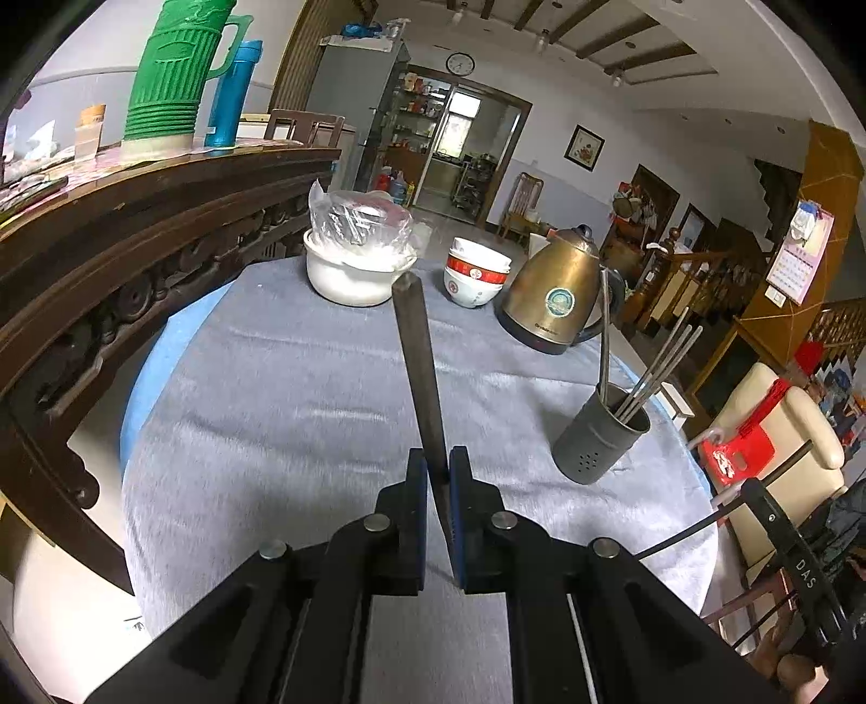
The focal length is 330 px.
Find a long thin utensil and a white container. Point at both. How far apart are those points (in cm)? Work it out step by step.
Long thin utensil: pixel (605, 292), depth: about 31.5 cm
White container: pixel (467, 292), depth: about 58.0 cm
Gap across the image: about 13.6 cm
Depth gap = 58.0 - 31.5 = 26.5 cm
Straight-line distance = sqrt(gap across the image^2 + depth gap^2) = sqrt(13.6^2 + 26.5^2) = 29.8 cm
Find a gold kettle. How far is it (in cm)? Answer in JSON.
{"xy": [545, 309], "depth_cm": 54.0}
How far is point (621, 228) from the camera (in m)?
4.240
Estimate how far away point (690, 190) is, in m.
3.605
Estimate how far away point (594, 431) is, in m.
0.321
